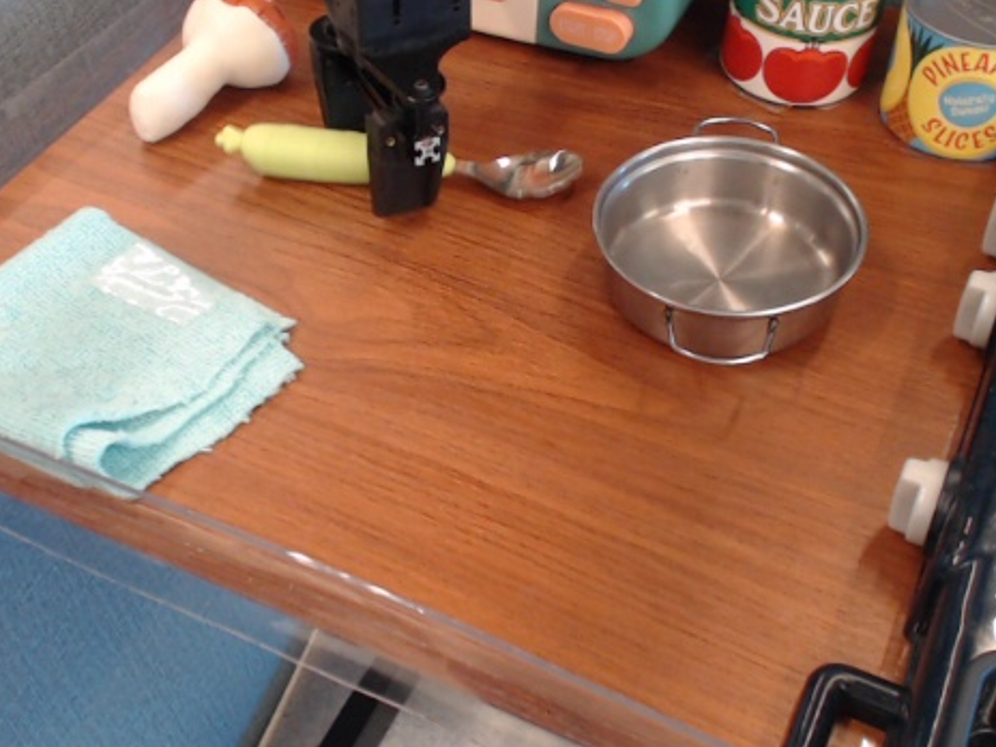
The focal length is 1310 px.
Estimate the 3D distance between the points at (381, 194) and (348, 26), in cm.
6.4
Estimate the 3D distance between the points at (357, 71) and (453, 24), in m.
0.046
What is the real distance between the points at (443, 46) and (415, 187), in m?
0.056
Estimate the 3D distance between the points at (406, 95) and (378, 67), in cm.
1.4
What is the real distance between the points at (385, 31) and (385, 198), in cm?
6.3
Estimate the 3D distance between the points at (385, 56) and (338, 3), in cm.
3.3
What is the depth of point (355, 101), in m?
0.547
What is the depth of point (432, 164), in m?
0.508
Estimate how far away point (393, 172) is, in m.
0.493
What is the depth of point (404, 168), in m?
0.504
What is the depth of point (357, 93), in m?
0.545
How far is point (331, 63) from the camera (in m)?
0.529
